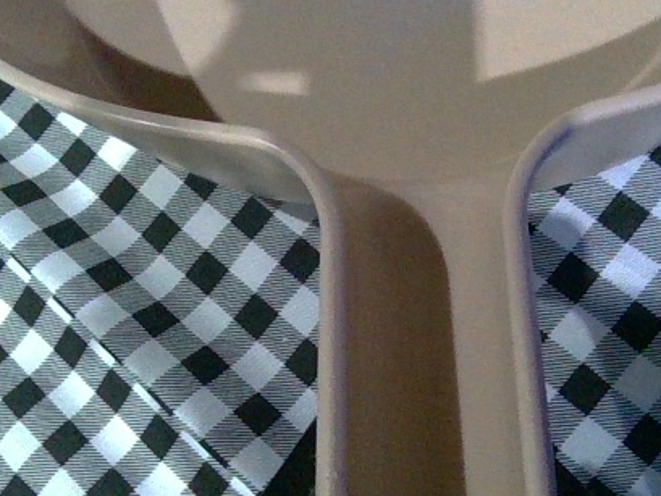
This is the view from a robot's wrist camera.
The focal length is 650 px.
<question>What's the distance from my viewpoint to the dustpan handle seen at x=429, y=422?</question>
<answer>Approximately 8.8 centimetres</answer>
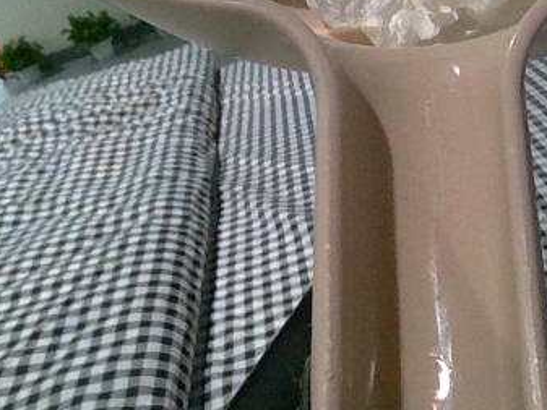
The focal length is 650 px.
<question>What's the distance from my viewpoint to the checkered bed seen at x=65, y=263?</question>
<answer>Approximately 74.5 centimetres</answer>
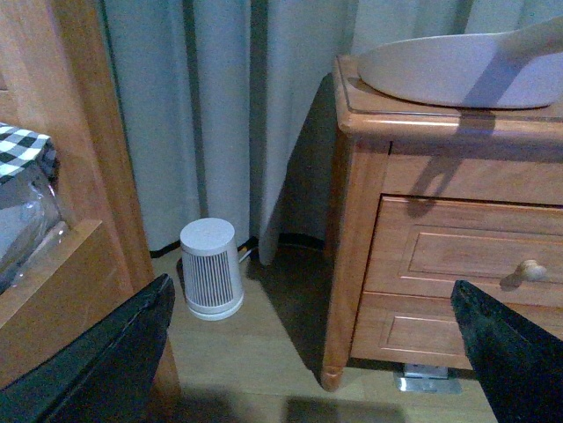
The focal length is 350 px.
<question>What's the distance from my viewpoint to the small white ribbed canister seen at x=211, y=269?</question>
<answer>Approximately 73.2 centimetres</answer>
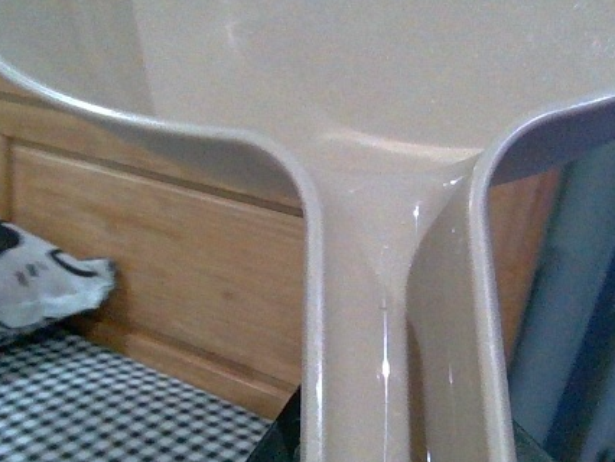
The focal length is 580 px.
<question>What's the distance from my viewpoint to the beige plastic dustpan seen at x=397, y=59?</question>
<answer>Approximately 17.9 centimetres</answer>
